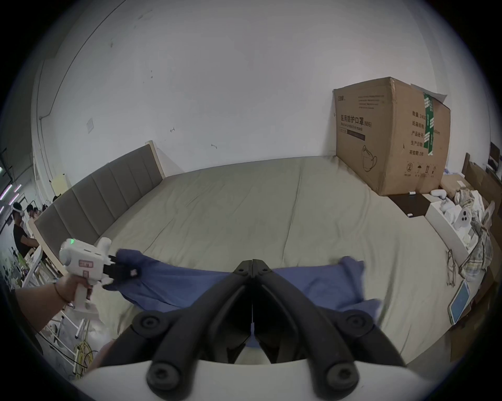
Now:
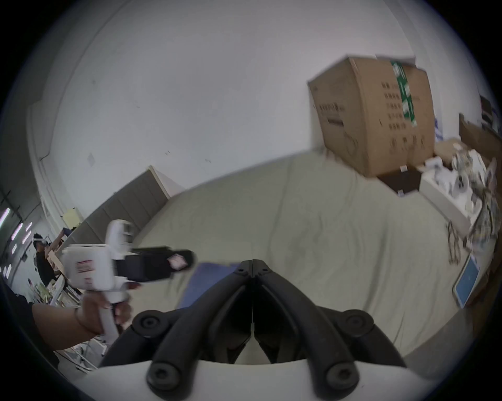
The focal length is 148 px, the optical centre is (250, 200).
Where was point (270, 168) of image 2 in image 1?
[280, 166]
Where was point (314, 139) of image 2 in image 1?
[327, 146]
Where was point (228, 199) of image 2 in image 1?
[233, 190]
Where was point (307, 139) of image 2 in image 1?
[320, 145]
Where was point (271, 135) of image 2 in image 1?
[286, 133]
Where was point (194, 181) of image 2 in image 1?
[195, 165]
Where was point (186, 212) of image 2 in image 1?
[184, 196]
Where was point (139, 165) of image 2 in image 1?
[139, 138]
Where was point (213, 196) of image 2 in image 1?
[215, 184]
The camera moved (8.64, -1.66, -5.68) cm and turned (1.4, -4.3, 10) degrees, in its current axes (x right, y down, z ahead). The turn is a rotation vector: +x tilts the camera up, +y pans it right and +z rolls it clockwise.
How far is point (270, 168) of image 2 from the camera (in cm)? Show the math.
In image 1: (280, 166)
Lens distortion: small
Without the rotation = (280, 166) rotated by (-1.4, 4.3, -10) degrees = (285, 164)
Disparity in x = 285 − 270 = 15 px
Pixels from centre = 285 − 250 = 35 px
Depth = (focal length × move right − pixels from centre × move ahead) / disparity = (148 × 8.64 − 35 × (-5.68)) / 15 = (1278.72 − (-198.8)) / 15 = 1477.52 / 15 = 98.5 cm
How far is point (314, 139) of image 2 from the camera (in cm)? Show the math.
In image 1: (327, 146)
Lens distortion: too large to triangulate
Estimated depth ≈ 100.5 cm
